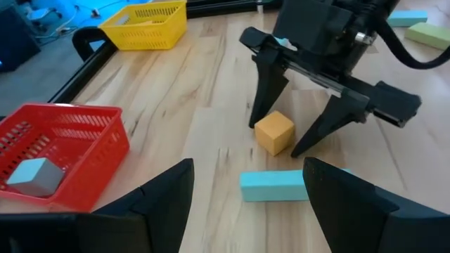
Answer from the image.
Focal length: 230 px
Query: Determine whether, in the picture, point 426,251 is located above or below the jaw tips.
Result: Below
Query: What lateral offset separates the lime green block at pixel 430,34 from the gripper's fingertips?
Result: Right: 28.2 cm
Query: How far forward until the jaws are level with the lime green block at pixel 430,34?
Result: 25.7 cm
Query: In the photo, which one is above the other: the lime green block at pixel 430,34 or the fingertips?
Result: The lime green block at pixel 430,34
